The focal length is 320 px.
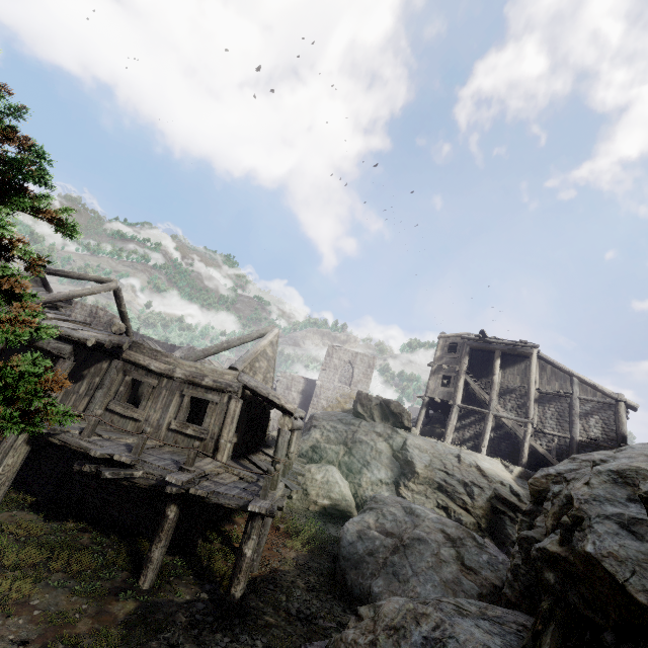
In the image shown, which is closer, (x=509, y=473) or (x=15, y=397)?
(x=15, y=397)

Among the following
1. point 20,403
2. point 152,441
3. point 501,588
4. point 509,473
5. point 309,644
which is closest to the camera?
point 20,403

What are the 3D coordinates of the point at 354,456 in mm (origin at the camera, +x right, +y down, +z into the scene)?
(1945, 8322, 20406)

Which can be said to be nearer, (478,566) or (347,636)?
(347,636)

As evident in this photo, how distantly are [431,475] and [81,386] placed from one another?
56.4ft

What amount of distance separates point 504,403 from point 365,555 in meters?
19.1

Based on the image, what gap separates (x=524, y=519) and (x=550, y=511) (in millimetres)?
2044

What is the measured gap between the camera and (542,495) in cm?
727

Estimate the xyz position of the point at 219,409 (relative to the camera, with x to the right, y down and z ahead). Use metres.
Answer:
(-3.71, 3.03, 11.48)

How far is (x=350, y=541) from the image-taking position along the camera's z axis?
37.0 feet

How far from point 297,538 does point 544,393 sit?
20568 mm

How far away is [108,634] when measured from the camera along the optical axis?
6.06m

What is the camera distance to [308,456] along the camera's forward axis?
866 inches

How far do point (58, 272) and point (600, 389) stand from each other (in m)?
34.9

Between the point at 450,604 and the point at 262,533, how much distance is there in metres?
7.05

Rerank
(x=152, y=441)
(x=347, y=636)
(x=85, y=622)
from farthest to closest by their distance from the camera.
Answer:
1. (x=152, y=441)
2. (x=85, y=622)
3. (x=347, y=636)

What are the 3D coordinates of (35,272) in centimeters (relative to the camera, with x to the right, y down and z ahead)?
(-334, -59, 376)

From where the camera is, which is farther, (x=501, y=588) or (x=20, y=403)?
(x=501, y=588)

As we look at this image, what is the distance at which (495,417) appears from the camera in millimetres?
24609

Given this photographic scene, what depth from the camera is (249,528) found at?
26.9ft

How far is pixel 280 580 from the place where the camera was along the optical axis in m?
9.83

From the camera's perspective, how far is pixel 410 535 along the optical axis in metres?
10.3

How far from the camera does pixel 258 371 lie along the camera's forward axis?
608 inches
